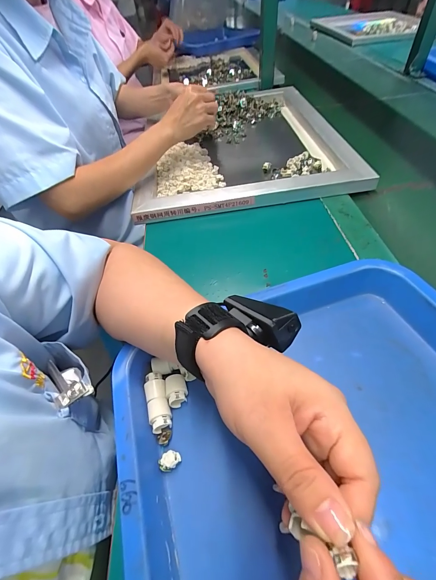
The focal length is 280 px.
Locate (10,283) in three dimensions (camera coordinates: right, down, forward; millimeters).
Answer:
(-162, -5, 217)

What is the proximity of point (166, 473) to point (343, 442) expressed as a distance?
0.172 metres

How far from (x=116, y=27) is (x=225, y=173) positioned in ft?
3.718

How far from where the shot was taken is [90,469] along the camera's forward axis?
0.699 ft

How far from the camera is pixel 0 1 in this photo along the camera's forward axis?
15.15 inches

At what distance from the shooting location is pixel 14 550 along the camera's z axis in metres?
0.150

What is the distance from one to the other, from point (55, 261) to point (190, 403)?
0.612 feet

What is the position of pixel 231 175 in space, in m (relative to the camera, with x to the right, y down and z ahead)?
(0.027, -0.236, 0.577)

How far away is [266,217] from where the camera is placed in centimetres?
50.5

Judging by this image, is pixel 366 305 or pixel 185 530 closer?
pixel 185 530

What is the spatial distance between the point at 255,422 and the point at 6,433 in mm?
151

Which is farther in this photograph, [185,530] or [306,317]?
[306,317]

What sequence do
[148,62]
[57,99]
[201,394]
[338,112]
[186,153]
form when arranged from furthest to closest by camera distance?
[148,62], [338,112], [186,153], [57,99], [201,394]

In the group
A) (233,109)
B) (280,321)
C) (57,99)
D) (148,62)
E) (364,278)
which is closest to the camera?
(280,321)

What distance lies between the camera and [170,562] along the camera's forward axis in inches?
7.93

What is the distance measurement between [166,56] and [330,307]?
1.195m

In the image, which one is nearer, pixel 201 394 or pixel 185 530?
pixel 185 530

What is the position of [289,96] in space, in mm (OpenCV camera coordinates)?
(206, -556, 801)

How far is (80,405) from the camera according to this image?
9.72 inches

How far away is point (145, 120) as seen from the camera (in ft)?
2.382

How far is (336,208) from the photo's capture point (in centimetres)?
47.1

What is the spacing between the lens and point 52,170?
412 millimetres

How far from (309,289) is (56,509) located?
0.954 ft
